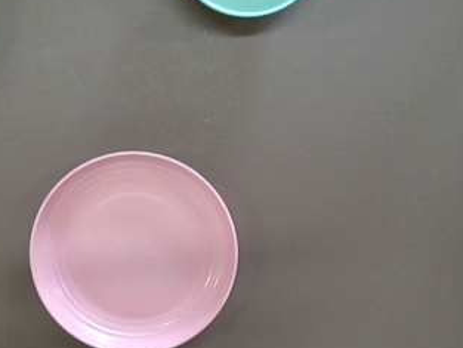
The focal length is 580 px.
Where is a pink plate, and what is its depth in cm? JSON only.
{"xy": [133, 242], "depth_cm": 56.8}
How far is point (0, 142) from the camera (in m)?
0.56
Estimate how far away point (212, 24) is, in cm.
53.9
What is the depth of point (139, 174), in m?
0.55
